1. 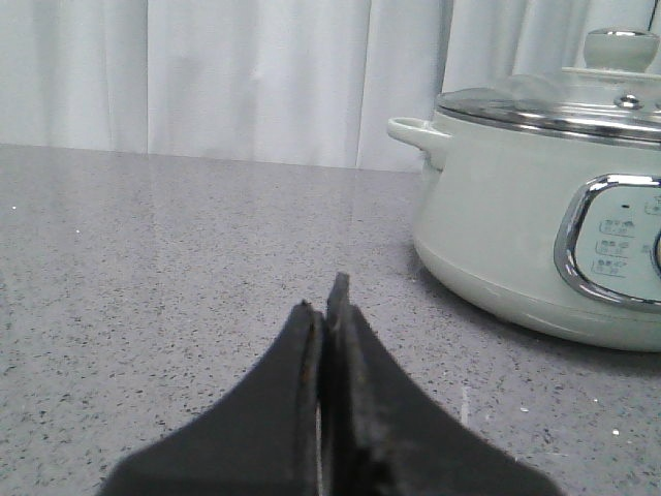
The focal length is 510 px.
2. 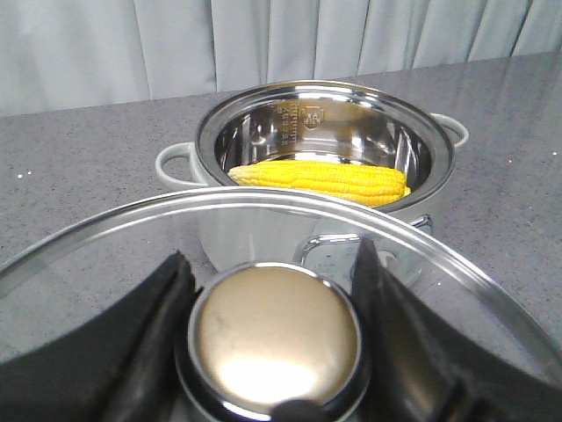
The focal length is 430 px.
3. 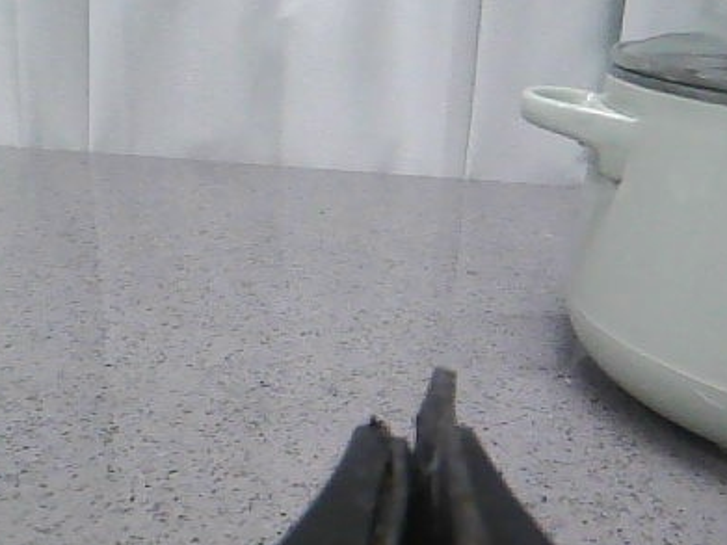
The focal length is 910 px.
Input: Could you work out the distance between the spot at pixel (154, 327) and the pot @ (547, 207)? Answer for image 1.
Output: The distance from the spot at pixel (154, 327) to the pot @ (547, 207) is 0.245 m.
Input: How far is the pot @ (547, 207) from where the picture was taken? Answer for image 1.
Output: Seen from the camera, the pot @ (547, 207) lies at a depth of 0.291 m.
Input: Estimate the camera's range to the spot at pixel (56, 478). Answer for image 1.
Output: Seen from the camera, the spot at pixel (56, 478) lies at a depth of 0.201 m.
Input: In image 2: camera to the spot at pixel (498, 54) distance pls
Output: The spot at pixel (498, 54) is at a depth of 0.949 m.
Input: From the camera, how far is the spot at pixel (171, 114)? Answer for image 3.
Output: From the lens, the spot at pixel (171, 114) is about 0.773 m away.
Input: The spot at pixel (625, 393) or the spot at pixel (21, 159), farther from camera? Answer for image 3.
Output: Ranking the spot at pixel (625, 393) and the spot at pixel (21, 159) by depth, the farther comes out as the spot at pixel (21, 159).
